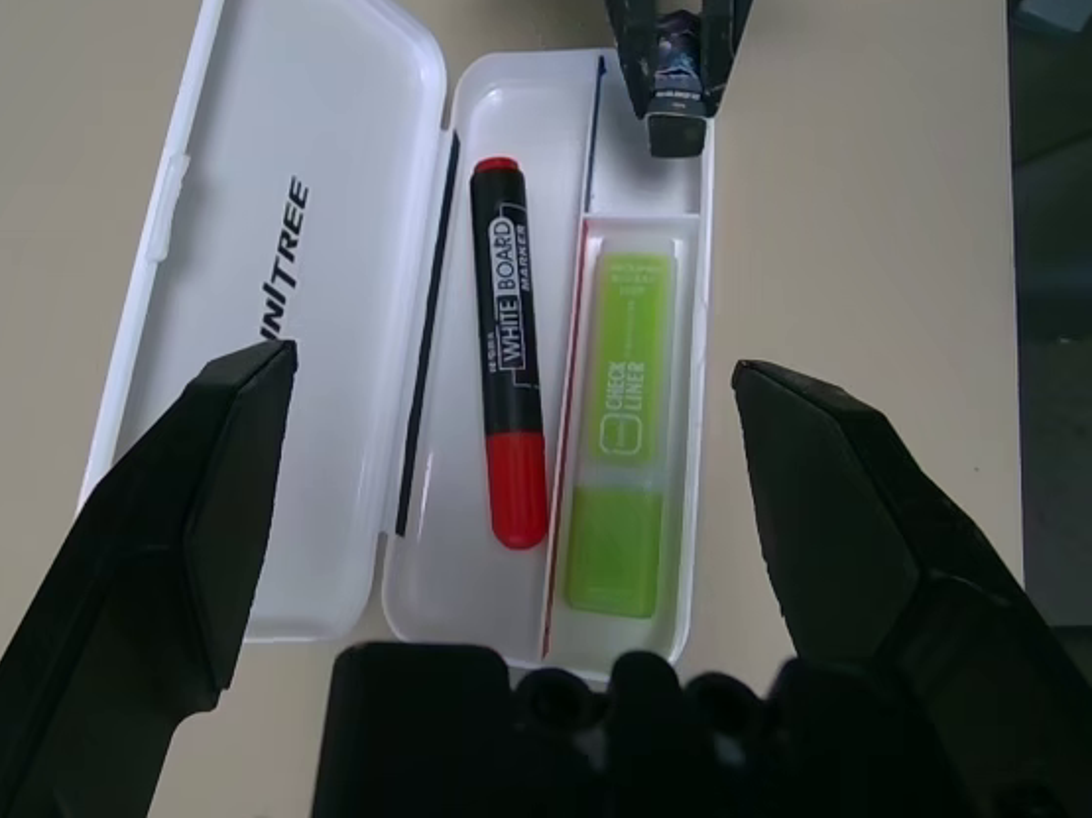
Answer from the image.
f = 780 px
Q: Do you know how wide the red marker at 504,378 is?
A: approximately 0.017 meters
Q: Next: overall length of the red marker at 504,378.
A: approximately 0.125 meters
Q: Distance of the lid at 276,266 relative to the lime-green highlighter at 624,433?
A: approximately 0.110 meters
